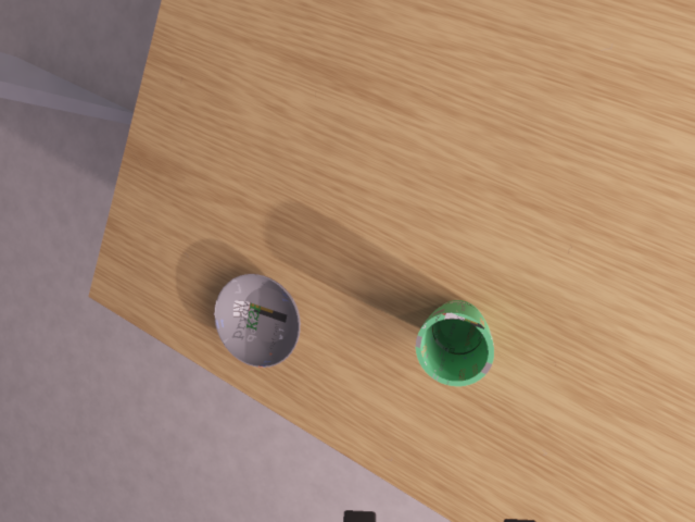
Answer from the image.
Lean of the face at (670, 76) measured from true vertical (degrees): 90
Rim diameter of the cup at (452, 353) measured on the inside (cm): 4.5
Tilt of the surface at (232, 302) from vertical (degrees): 43
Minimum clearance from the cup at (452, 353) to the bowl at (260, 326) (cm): 11.0
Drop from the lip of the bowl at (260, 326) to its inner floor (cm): 2.1
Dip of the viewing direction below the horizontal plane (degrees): 70
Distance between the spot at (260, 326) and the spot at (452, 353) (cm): 18.3
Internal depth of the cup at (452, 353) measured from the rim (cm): 6.4
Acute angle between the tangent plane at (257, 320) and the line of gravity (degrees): 90
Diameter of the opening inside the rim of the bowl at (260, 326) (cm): 8.5
